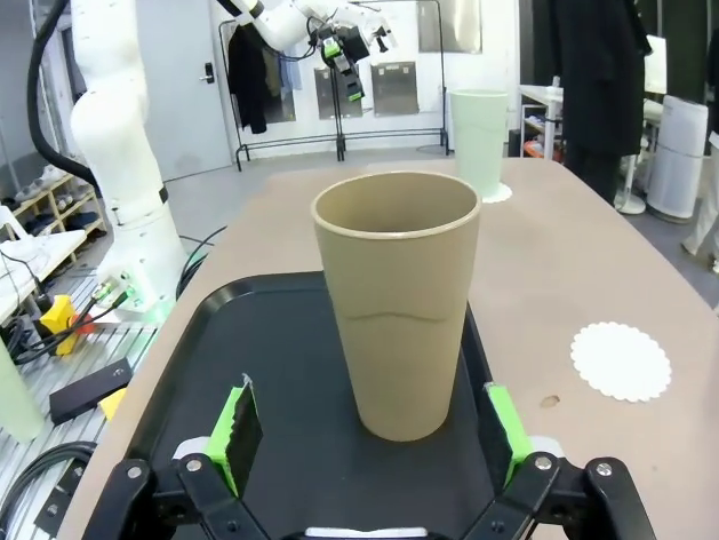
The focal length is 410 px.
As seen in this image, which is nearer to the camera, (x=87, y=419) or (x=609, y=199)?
(x=87, y=419)

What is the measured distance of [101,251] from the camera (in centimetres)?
262.3

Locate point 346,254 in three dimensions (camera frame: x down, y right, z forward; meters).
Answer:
(-0.007, -0.006, 0.185)

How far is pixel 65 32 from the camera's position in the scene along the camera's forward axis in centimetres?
327.9

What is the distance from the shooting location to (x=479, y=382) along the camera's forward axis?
28.3cm

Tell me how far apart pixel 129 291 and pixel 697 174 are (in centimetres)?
315.3

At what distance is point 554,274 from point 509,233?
101 mm

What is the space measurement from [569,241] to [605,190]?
1.803m

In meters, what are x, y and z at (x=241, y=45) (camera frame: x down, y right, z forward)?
(-2.064, -1.083, 3.322)

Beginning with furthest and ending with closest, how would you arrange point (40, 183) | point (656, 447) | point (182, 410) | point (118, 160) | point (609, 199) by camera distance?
point (40, 183)
point (609, 199)
point (118, 160)
point (182, 410)
point (656, 447)

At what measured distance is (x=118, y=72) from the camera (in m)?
0.528

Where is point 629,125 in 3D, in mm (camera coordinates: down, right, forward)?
(-699, 1279, 1599)

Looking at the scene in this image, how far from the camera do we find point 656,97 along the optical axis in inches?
97.68

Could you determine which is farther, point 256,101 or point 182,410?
point 256,101

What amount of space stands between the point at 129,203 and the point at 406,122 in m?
3.567

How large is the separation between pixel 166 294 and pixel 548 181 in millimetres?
692

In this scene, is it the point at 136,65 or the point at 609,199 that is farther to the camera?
the point at 609,199

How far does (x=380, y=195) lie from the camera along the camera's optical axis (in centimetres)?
24.0

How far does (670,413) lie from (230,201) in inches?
124.01

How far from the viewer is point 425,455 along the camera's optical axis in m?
0.246

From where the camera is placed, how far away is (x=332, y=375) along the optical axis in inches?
12.52

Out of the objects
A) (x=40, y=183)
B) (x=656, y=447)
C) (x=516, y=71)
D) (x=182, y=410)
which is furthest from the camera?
(x=516, y=71)

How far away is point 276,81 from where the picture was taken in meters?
3.527
